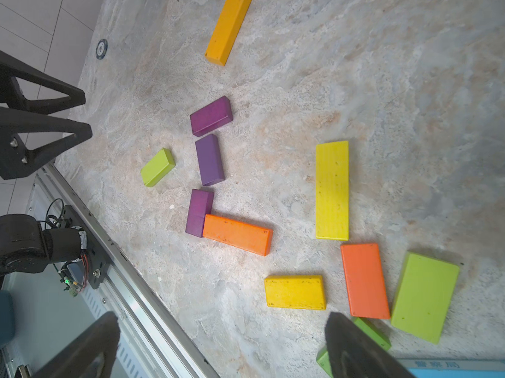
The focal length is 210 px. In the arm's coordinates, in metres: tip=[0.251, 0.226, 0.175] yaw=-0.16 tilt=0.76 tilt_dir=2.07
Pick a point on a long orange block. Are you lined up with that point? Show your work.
Long orange block: pixel (238, 234)
Where the gripper would land, going straight down: (298, 265)
Offset right in the image ≈ -0.068 m
Offset up in the image ≈ 0.032 m
Image right, in the arm's axes = (cos(yaw), sin(yaw)) = (cos(-0.16), sin(-0.16)) = (0.987, -0.159)
Image up, in the arm's axes = (-sin(yaw), cos(yaw)) = (0.159, 0.987)
Move = offset right × image right + offset up × image up = -0.068 × (0.987, -0.159) + 0.032 × (0.159, 0.987) = (-0.062, 0.042) m
Target = tip + move = (0.251, 0.226) + (-0.062, 0.042) = (0.189, 0.268) m
Length of the move = √((-0.062)² + 0.042²) = 0.075 m
Lined up (within 0.02 m)? 0.075 ≥ 0.02, so no
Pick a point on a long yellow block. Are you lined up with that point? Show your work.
Long yellow block: pixel (221, 40)
Where the gripper would land, going straight down: (298, 265)
Offset right in the image ≈ -0.086 m
Offset up in the image ≈ 0.276 m
Image right, in the arm's axes = (cos(yaw), sin(yaw)) = (cos(-0.16), sin(-0.16)) = (0.987, -0.159)
Image up, in the arm's axes = (-sin(yaw), cos(yaw)) = (0.159, 0.987)
Move = offset right × image right + offset up × image up = -0.086 × (0.987, -0.159) + 0.276 × (0.159, 0.987) = (-0.041, 0.286) m
Target = tip + move = (0.251, 0.226) + (-0.041, 0.286) = (0.210, 0.512) m
Length of the move = √((-0.041)² + 0.286²) = 0.289 m
Lined up (within 0.02 m)? 0.289 ≥ 0.02, so no
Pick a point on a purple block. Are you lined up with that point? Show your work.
Purple block: pixel (215, 114)
Where the gripper would land, going straight down: (298, 265)
Offset right in the image ≈ -0.099 m
Offset up in the image ≈ 0.182 m
Image right, in the arm's axes = (cos(yaw), sin(yaw)) = (cos(-0.16), sin(-0.16)) = (0.987, -0.159)
Image up, in the arm's axes = (-sin(yaw), cos(yaw)) = (0.159, 0.987)
Move = offset right × image right + offset up × image up = -0.099 × (0.987, -0.159) + 0.182 × (0.159, 0.987) = (-0.069, 0.195) m
Target = tip + move = (0.251, 0.226) + (-0.069, 0.195) = (0.182, 0.421) m
Length of the move = √((-0.069)² + 0.195²) = 0.207 m
Lined up (within 0.02 m)? 0.207 ≥ 0.02, so no
